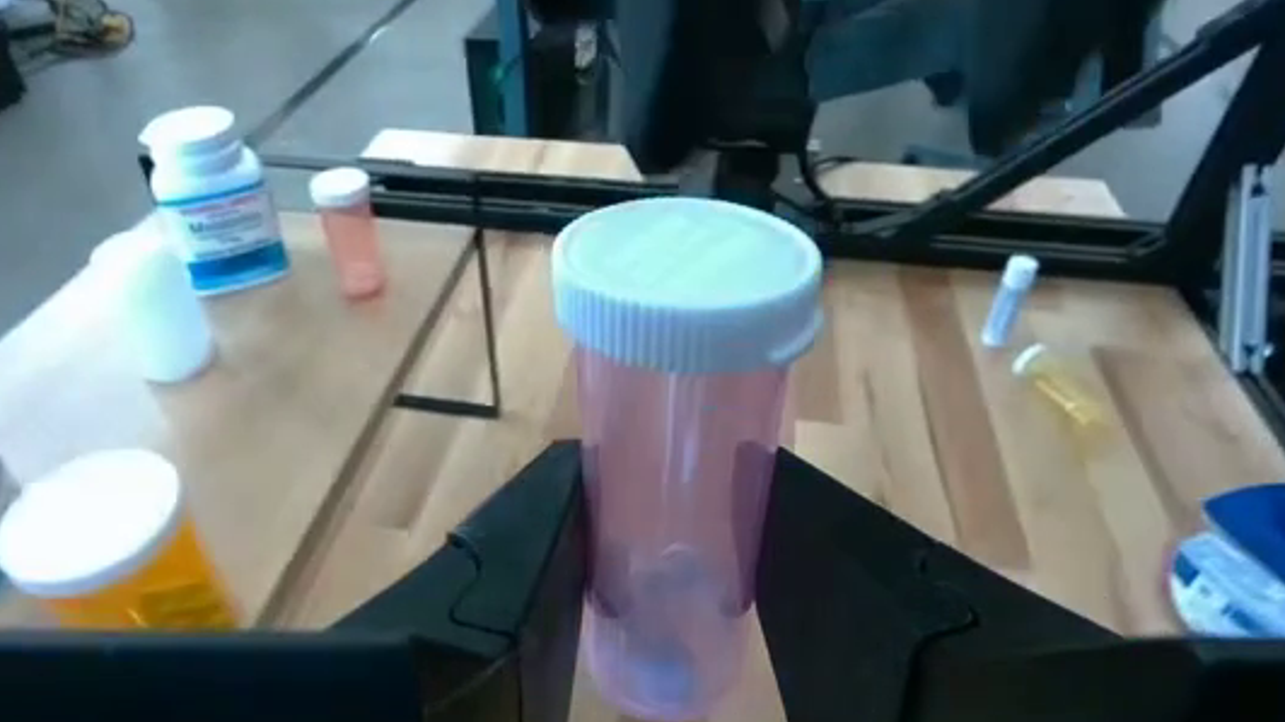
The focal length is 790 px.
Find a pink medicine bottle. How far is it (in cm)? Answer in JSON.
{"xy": [675, 472], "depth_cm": 8.5}
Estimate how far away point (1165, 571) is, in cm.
44.1
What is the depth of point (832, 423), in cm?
53.2
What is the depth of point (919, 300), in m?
0.638
